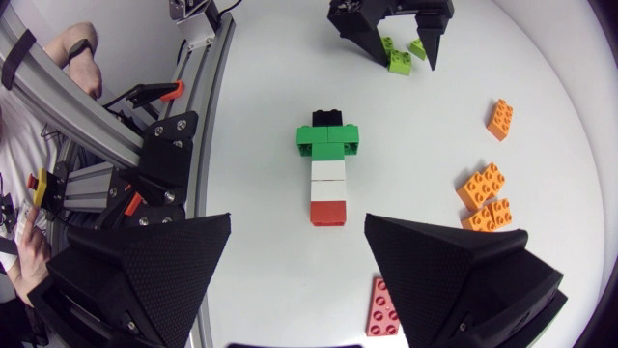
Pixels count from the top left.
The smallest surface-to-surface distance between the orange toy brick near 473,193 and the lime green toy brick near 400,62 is 0.165 meters.
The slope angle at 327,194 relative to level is 1 deg.
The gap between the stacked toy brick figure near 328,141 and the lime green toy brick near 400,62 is 0.121 meters.
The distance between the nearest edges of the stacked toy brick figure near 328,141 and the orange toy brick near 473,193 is 0.121 meters.
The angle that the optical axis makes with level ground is 69 deg.
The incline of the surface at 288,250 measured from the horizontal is 0 deg.
